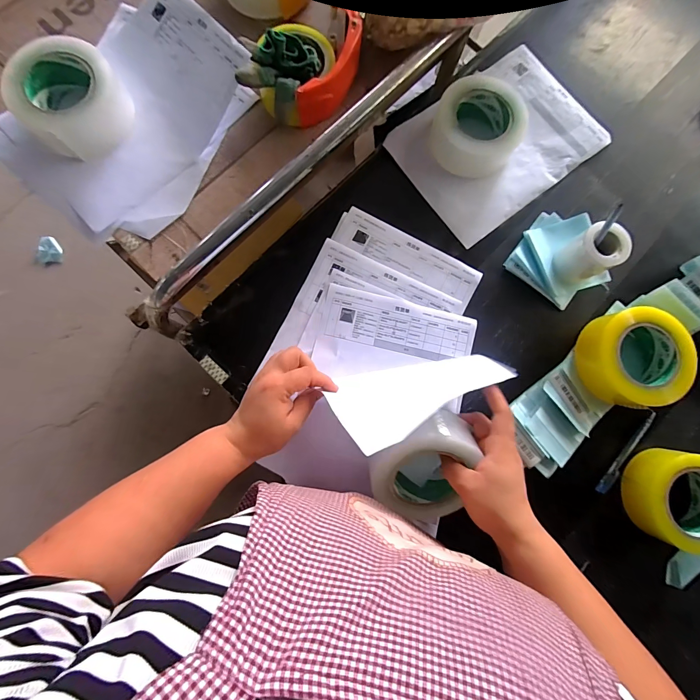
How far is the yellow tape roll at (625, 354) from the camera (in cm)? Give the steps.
Edge pixels: (573, 357), (697, 357)
Real size across the view ≈ 16.3 cm
Size in the image = 697 - 573 = 124 px
Focal length ≈ 330 px
Depth = focal length · real size / size in the image = 330 · 16.3 / 124 = 43.4 cm
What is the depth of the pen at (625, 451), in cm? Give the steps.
Edge pixels: (655, 411), (599, 493)
Real size across the view ≈ 13.1 cm
Size in the image = √((655 - 599)² + (493 - 411)²) = 99 px
Depth = focal length · real size / size in the image = 330 · 13.1 / 99 = 43.7 cm
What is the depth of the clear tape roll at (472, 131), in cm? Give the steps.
Edge pixels: (478, 73), (478, 178)
Real size across the view ≈ 15.0 cm
Size in the image = 178 - 73 = 105 px
Depth = focal length · real size / size in the image = 330 · 15.0 / 105 = 47.1 cm
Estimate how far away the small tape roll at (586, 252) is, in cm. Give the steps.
Edge pixels: (553, 269), (628, 232)
Real size across the view ≈ 11.1 cm
Size in the image = √((628 - 553)² + (269 - 232)²) = 84 px
Depth = focal length · real size / size in the image = 330 · 11.1 / 84 = 43.6 cm
